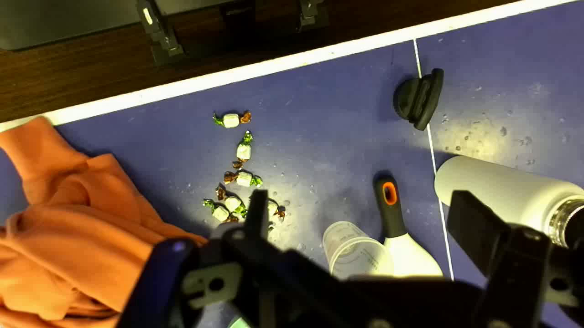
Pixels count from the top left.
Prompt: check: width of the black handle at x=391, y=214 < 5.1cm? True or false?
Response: true

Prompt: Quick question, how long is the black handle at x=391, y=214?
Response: Roughly 111mm.

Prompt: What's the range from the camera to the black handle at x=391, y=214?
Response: Its depth is about 560mm.

